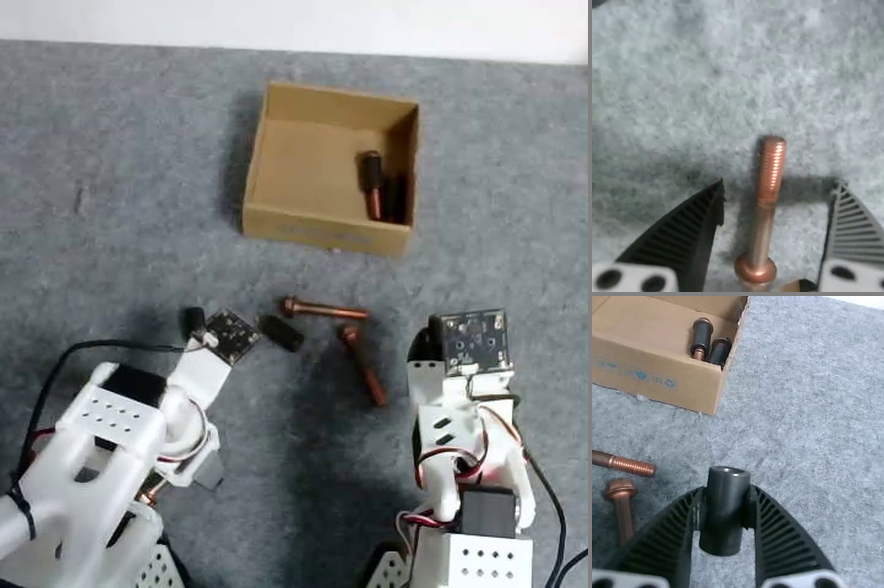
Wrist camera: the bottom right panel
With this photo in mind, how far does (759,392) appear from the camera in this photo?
26.1cm

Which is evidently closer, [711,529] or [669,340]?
[711,529]

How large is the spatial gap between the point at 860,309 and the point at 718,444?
317mm

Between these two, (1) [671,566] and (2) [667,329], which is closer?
(1) [671,566]

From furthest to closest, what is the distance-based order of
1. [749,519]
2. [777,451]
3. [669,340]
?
[669,340] > [777,451] > [749,519]

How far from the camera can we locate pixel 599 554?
0.529 ft

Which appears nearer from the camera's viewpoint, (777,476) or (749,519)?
(749,519)

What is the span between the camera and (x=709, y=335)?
273 millimetres

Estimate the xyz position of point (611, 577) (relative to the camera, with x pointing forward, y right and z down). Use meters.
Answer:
(0.068, -0.031, 0.034)

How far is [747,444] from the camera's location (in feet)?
0.734

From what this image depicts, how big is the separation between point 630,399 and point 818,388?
0.591 ft

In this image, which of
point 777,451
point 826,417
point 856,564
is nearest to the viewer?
point 856,564

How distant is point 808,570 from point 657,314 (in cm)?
30.1

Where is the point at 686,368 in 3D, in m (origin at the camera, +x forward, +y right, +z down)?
(0.198, -0.037, -0.053)

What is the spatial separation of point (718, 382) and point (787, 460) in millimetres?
82

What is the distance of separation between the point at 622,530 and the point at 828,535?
0.136 m

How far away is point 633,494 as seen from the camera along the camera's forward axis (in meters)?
0.179

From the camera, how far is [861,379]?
0.299 meters

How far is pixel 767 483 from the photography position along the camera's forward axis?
0.207 metres

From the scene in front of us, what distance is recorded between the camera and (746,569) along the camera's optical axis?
0.170m

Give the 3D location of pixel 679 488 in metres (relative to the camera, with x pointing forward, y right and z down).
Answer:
(0.192, -0.041, 0.033)

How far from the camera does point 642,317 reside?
0.960ft

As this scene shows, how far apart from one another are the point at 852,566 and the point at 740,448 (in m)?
0.114
